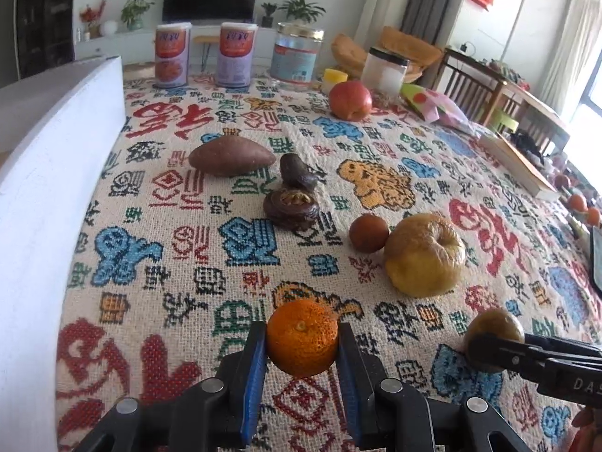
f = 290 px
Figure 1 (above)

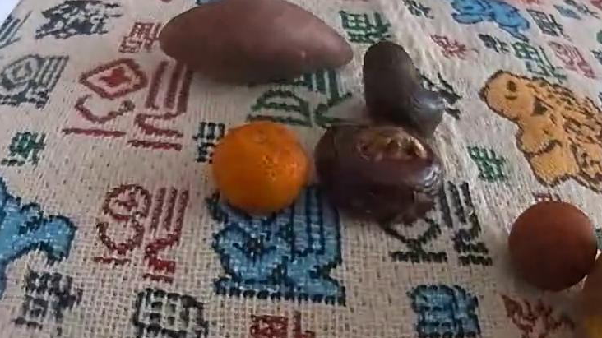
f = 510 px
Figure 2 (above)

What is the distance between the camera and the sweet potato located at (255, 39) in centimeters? 19.6 cm.
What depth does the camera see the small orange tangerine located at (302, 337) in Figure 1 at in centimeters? 9.6 cm.
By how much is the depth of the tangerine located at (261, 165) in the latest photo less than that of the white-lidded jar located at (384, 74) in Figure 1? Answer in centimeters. 30.6 cm.
